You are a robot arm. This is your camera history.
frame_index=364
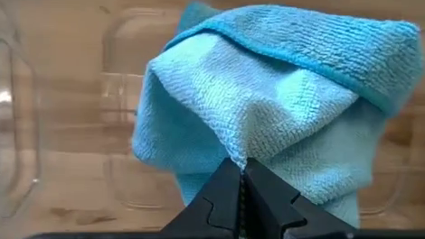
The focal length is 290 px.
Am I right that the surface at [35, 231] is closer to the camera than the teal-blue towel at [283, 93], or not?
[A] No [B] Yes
A
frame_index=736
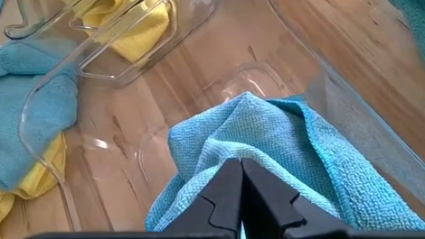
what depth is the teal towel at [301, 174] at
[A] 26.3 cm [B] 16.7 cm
B
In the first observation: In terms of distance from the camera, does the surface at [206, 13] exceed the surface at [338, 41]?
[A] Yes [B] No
A
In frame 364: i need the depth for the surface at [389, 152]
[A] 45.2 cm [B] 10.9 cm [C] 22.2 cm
C
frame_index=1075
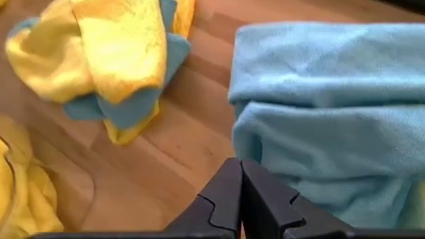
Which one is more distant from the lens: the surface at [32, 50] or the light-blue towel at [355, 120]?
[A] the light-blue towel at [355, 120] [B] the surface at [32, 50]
B
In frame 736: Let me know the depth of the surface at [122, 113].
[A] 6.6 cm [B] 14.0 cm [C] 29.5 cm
C
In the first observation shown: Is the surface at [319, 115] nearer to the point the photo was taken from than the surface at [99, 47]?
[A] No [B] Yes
B
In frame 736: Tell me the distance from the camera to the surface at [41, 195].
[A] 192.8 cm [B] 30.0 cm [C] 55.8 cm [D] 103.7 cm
B
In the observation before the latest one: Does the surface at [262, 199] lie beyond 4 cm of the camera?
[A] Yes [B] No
A
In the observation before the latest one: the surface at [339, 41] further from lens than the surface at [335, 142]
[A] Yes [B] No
A
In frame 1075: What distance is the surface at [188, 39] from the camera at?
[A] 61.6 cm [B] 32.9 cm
B
